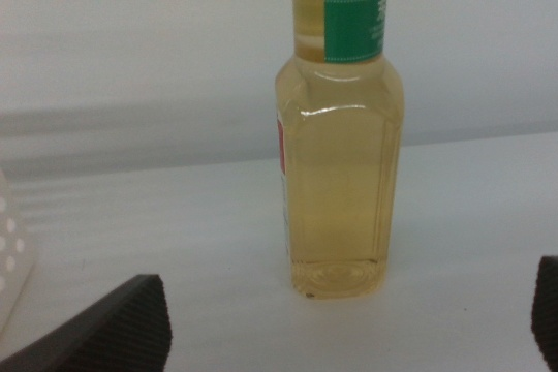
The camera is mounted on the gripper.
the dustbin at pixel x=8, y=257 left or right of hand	Left.
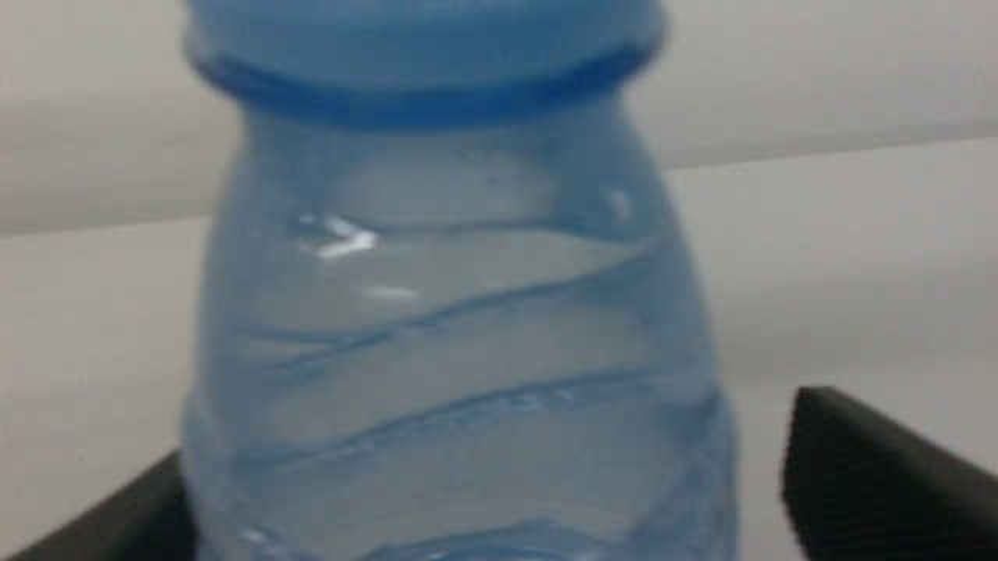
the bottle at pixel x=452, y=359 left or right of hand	Left.
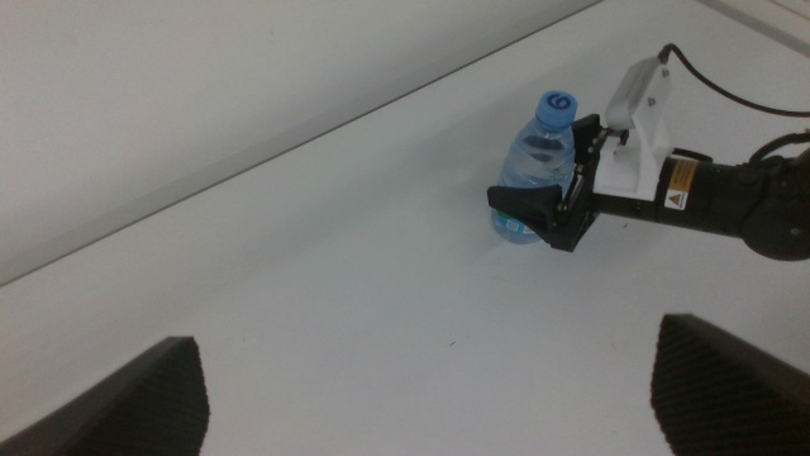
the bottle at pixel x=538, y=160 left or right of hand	Right.
